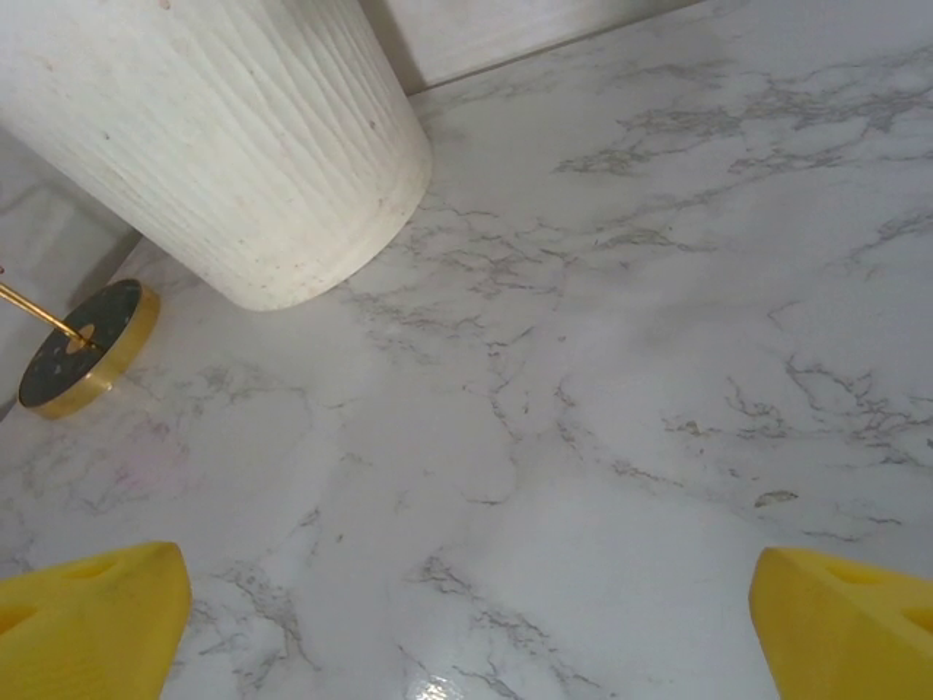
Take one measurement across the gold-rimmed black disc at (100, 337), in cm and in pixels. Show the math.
Actual size: about 14.4 cm
Edges: (37, 411), (144, 286)
Size in the image = sqrt((144 - 37)^2 + (411 - 286)^2) = 165 px
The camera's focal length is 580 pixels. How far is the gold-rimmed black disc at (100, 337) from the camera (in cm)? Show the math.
Distance from the camera = focal length * actual size / size in the image = 580 * 14.4 / 165 = 50.6 cm
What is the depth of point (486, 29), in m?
0.508
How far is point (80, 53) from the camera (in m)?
0.283
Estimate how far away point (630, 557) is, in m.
0.223
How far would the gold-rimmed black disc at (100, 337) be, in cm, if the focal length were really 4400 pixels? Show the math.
Distance from the camera = focal length * actual size / size in the image = 4400 * 14.4 / 165 = 384.0 cm
